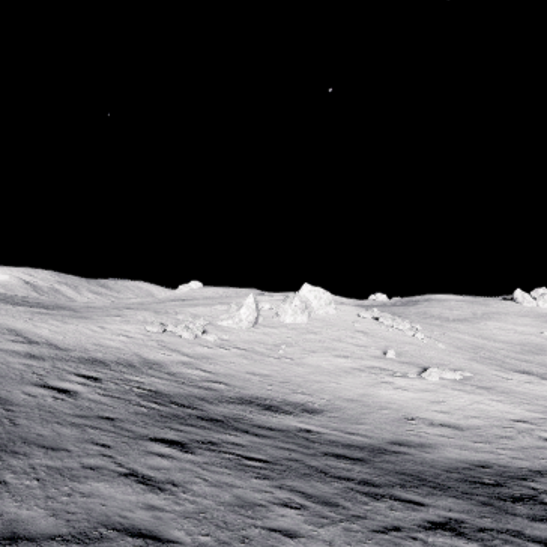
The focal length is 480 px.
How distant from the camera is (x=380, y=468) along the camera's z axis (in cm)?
1448

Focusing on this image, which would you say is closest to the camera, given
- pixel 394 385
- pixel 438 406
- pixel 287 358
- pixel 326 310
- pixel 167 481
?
pixel 167 481

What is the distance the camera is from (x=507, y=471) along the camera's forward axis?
16210 millimetres

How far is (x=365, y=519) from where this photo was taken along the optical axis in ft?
33.3

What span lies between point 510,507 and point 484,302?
2786 inches

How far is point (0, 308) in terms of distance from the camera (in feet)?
104

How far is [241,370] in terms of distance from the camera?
2696cm

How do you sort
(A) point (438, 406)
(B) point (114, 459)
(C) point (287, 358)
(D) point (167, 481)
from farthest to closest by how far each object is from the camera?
(C) point (287, 358) > (A) point (438, 406) > (B) point (114, 459) > (D) point (167, 481)

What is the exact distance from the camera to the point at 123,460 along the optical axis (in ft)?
36.0

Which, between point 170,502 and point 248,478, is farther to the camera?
point 248,478

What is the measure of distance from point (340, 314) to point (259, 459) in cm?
2887

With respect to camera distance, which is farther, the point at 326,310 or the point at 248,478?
the point at 326,310

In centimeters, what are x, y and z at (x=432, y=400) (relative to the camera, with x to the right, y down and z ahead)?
(827, 639, 2607)

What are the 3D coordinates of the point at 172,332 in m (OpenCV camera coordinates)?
(-6.46, 3.61, 32.21)

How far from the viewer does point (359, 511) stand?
10.5 m

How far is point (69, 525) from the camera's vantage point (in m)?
7.70

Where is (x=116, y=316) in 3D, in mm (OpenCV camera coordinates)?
(-10790, 2742, 34542)

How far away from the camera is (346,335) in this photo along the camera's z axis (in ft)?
120

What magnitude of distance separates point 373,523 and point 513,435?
14202 millimetres

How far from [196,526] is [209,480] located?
2.40 meters

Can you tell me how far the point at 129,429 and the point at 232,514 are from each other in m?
5.39

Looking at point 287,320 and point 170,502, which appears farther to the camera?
point 287,320

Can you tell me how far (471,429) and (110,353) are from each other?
1705 centimetres
